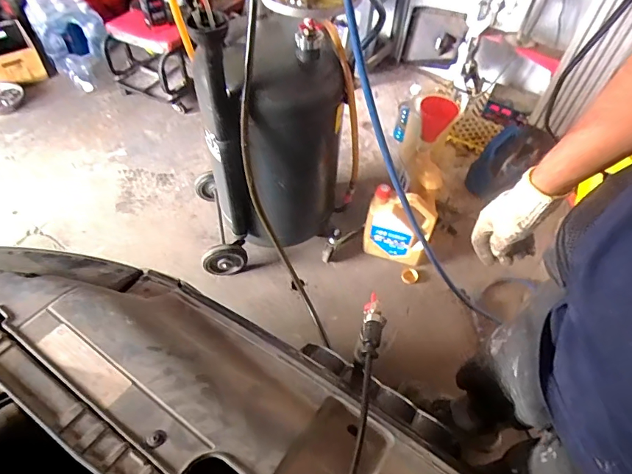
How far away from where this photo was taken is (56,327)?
598 millimetres

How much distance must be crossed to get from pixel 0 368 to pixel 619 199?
0.72 metres

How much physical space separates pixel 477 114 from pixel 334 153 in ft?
3.41

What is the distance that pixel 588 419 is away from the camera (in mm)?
414

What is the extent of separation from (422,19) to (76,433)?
1.94 meters

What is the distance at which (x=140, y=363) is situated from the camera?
0.56m

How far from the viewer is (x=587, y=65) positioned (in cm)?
151.8

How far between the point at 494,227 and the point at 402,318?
81.8cm

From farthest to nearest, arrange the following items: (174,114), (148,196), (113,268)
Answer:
(174,114) > (148,196) > (113,268)

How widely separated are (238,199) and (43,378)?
2.381 ft

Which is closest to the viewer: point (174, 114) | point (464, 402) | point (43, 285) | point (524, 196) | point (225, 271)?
point (524, 196)

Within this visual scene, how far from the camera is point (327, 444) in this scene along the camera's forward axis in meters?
0.56

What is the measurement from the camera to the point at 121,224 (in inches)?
67.31

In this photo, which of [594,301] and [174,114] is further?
[174,114]

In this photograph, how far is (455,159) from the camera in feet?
5.99

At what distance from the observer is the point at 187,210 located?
1.68 metres

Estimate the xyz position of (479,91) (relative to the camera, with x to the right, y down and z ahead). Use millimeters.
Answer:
(728, -647, 1944)

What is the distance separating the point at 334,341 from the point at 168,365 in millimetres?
849

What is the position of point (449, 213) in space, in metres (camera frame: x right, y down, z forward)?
(0.517, -0.090, 1.694)

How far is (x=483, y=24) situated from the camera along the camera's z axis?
1726 mm

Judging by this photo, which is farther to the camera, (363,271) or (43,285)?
(363,271)

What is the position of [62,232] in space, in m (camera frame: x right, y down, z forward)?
(-0.997, -0.016, 1.712)

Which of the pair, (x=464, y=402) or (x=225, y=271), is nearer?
(x=464, y=402)
